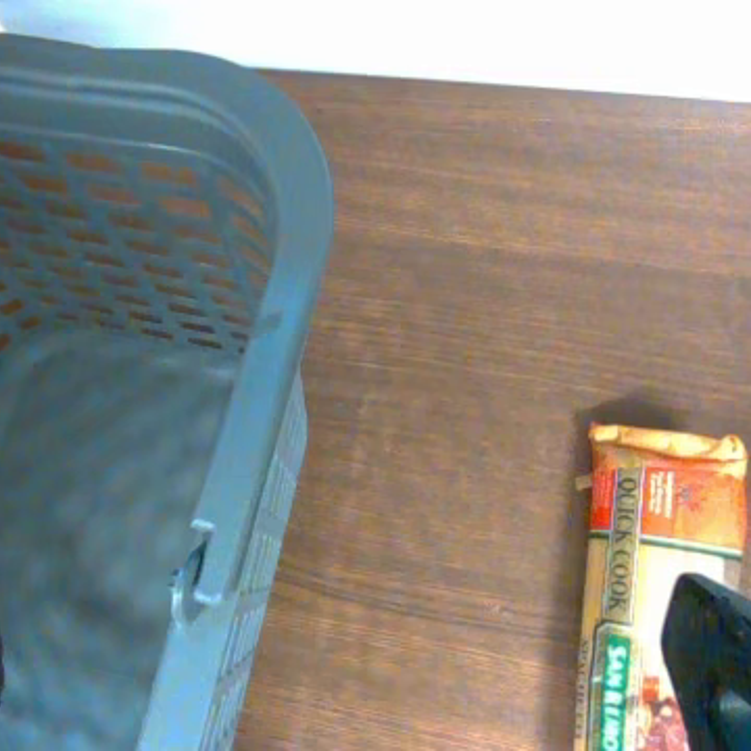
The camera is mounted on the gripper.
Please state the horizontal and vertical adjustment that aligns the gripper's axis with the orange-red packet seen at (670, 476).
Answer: 20 cm right; 16 cm down
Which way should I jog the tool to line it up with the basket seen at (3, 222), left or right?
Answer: left
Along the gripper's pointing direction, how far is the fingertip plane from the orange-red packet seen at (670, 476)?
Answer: 27 cm
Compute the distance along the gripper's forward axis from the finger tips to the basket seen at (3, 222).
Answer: 28 cm
